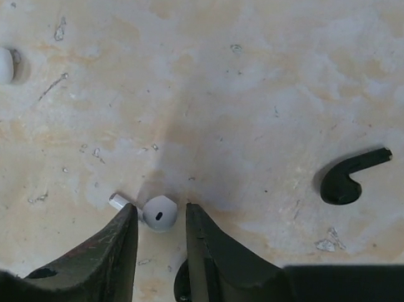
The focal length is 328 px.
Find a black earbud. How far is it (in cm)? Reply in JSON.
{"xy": [348, 181], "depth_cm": 13.2}
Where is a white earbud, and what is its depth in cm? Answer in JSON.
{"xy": [158, 212], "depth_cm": 15.1}
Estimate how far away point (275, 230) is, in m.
0.149
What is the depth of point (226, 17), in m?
0.135
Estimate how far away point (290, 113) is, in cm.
13.9
